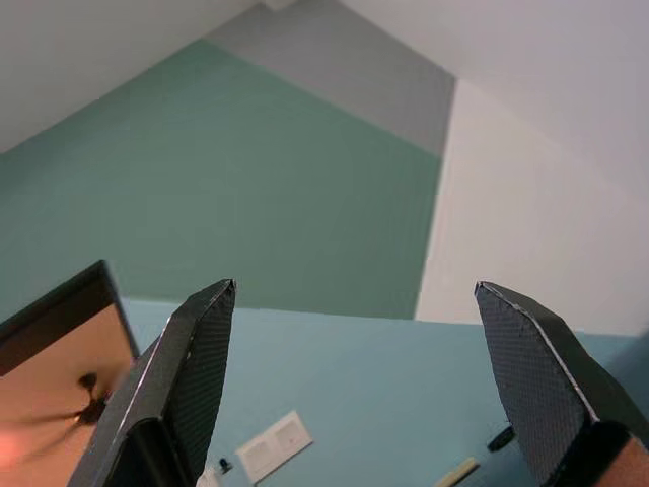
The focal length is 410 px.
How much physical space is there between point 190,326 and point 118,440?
0.078 ft

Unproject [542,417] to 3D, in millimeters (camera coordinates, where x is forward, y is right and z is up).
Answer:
(77, 42, -35)

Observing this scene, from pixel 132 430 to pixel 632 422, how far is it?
0.256 feet

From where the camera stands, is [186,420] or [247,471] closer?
[186,420]

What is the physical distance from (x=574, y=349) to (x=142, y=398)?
0.256ft

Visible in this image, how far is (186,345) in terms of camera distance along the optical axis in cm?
7.6

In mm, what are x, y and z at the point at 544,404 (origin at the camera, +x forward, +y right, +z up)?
(77, 41, -32)

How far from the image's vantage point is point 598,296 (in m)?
0.848

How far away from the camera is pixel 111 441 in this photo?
6.1 centimetres

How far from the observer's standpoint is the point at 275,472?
911 millimetres

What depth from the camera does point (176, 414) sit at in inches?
2.72

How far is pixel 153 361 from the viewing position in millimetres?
72

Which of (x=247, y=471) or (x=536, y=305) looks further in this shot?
(x=247, y=471)

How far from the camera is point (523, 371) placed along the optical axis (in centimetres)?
8.5

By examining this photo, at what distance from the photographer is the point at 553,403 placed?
74 mm

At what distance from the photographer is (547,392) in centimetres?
7.6

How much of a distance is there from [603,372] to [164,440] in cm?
7.8

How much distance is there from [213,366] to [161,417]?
0.024 m

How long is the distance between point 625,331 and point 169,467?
98.8 centimetres

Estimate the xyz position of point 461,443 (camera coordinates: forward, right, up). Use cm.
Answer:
(84.0, 28.4, -43.6)

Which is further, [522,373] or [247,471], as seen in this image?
[247,471]
